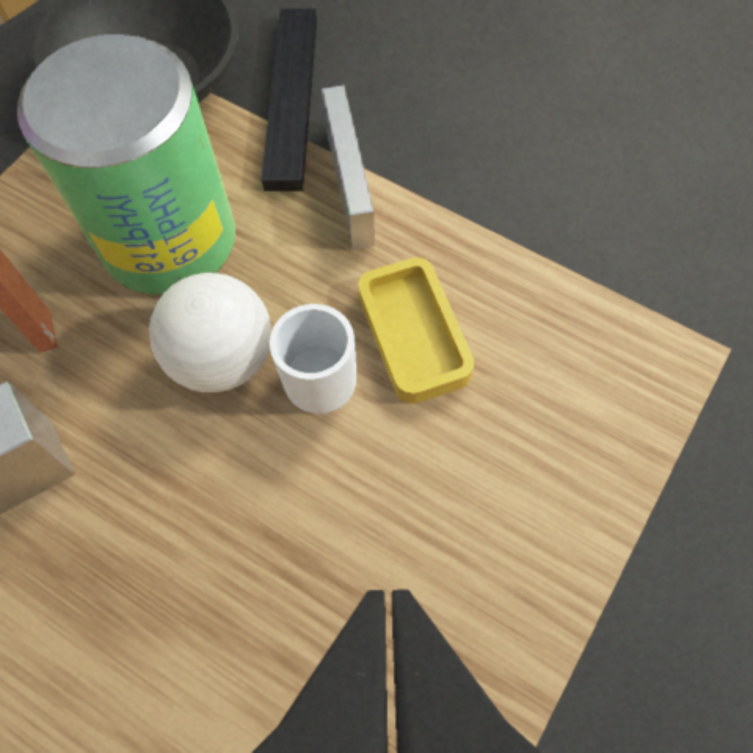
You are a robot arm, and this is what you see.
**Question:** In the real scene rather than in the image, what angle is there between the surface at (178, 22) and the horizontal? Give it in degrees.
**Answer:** 42 deg

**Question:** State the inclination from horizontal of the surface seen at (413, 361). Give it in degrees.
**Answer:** 0 deg

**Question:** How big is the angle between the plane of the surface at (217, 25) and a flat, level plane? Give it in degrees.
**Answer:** 53 deg

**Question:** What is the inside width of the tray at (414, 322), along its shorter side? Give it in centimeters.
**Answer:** 3 cm

